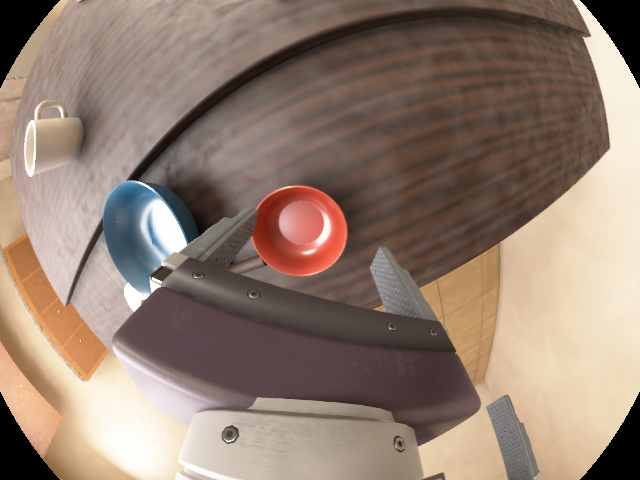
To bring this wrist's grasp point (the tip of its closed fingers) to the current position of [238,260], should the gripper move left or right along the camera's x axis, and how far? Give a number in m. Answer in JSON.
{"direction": "left", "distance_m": 0.102}

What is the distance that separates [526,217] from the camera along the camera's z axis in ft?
0.756

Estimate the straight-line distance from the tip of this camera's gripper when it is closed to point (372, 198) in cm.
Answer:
8.8

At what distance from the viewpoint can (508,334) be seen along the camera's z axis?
1307mm

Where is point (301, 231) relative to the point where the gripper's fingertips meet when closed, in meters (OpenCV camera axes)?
(-0.018, -0.010, 0.051)

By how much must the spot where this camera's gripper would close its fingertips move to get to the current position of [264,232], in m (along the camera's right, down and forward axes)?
(-0.057, -0.008, 0.038)

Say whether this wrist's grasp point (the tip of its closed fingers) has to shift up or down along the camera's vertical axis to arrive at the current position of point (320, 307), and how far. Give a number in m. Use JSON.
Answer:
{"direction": "down", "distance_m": 0.023}

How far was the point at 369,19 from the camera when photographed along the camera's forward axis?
0.125 metres

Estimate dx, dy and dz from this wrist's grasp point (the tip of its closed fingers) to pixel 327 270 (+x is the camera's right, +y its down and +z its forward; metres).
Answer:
(0.012, 0.038, 0.079)

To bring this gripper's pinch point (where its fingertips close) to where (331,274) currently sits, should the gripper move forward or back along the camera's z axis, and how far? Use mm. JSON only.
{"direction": "forward", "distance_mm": 81}

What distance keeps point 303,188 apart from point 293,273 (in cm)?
8.9

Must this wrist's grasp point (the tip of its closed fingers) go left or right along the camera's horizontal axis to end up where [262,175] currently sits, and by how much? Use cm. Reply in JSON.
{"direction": "left", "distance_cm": 5.9}

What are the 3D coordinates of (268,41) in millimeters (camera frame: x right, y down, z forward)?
(-49, -187, 135)

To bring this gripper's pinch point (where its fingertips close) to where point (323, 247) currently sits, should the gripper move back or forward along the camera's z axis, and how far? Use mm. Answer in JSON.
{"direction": "forward", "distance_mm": 51}

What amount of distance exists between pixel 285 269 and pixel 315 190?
90 millimetres

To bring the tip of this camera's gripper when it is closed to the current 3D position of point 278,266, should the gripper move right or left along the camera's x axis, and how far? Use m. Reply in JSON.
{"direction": "left", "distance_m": 0.041}

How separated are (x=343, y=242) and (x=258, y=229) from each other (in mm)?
87

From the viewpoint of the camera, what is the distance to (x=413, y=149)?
8.06 inches

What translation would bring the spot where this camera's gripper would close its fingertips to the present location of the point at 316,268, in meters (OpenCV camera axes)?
(-0.001, 0.030, 0.037)

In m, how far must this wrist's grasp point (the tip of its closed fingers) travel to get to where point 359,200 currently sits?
0.077
